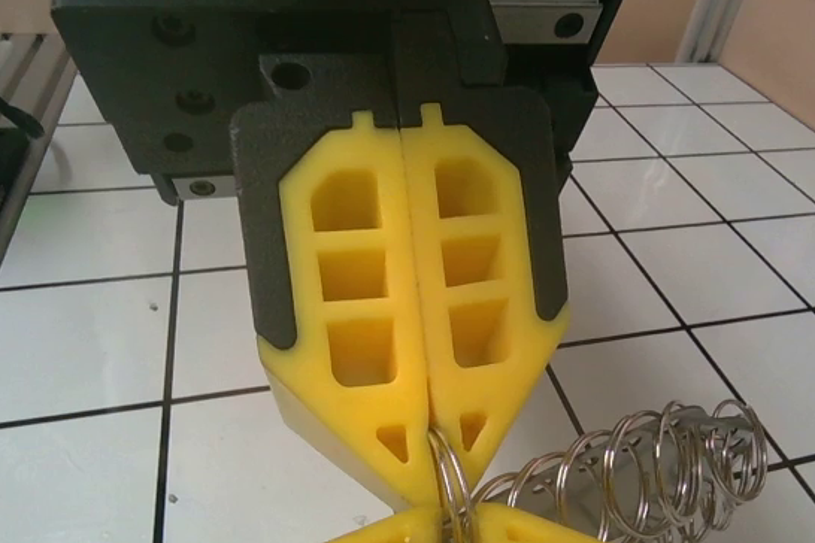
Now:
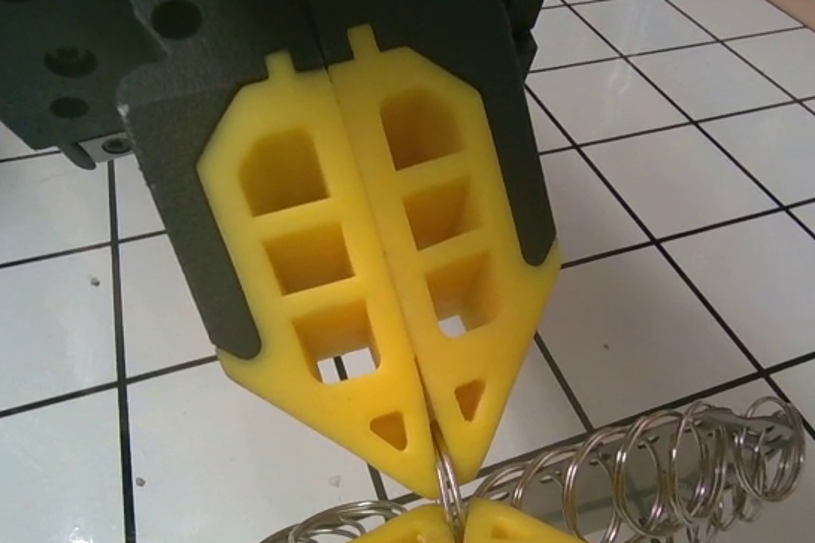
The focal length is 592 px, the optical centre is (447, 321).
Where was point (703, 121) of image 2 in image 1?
[736, 222]
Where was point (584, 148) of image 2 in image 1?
[621, 234]
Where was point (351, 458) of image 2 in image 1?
[378, 500]
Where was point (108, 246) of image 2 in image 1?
[169, 276]
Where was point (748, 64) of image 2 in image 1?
[780, 175]
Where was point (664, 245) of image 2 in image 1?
[695, 331]
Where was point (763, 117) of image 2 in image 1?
[793, 223]
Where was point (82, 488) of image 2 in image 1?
[117, 498]
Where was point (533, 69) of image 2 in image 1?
[577, 159]
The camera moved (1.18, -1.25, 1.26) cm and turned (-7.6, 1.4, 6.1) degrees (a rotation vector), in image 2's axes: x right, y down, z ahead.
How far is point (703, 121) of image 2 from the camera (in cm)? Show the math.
In image 1: (736, 222)
Lens distortion: small
Corrected for the turn = (736, 222) rotated by (7.6, -1.4, -6.1) degrees = (711, 110)
Disparity in y = 110 - 121 = -11 px
Pixels from centre = 110 - 321 = -211 px
Depth = (focal length * move down - pixels from centre * move ahead) / disparity = (592 * (-1.25) - (-211) * 1.26) / (-11) = (-740 - (-265.86)) / (-11) = -474.14 / (-11) = 43.1 cm
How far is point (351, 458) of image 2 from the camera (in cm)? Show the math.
In image 1: (378, 500)
Lens distortion: small
Corrected for the turn = (378, 500) rotated by (7.6, -1.4, -6.1) degrees = (380, 424)
Disparity in y = 424 - 458 = -34 px
Pixels from centre = 424 - 321 = 103 px
Depth = (focal length * move down - pixels from centre * move ahead) / disparity = (592 * (-1.25) - 103 * 1.26) / (-34) = (-740 - 129.78) / (-34) = -869.78 / (-34) = 25.6 cm
